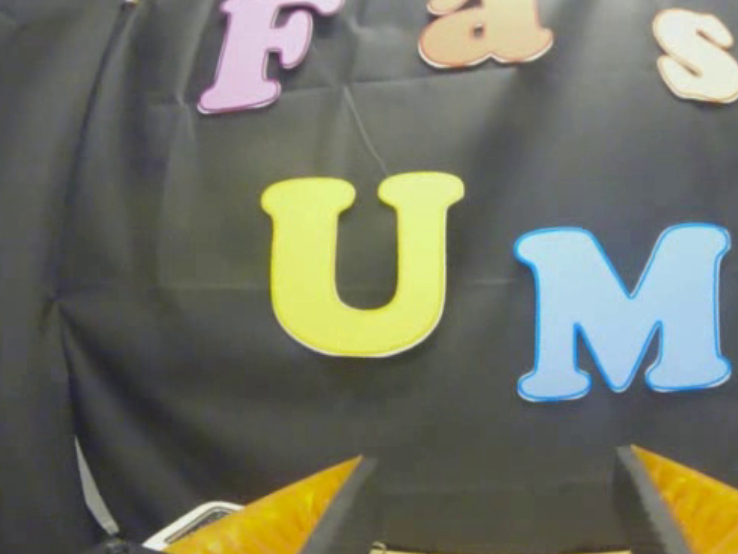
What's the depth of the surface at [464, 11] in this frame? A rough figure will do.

Somewhere near 78 cm.

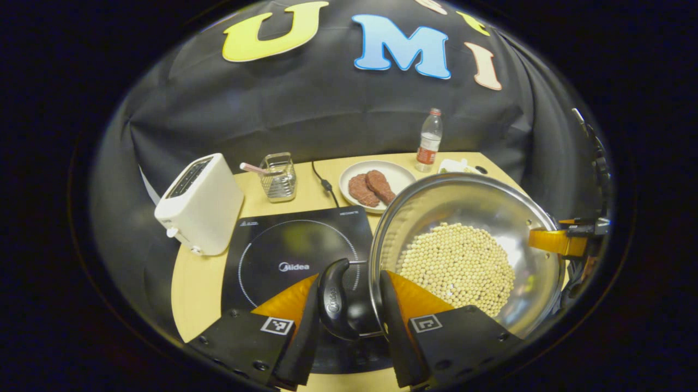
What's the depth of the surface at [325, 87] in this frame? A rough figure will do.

Somewhere near 41 cm.

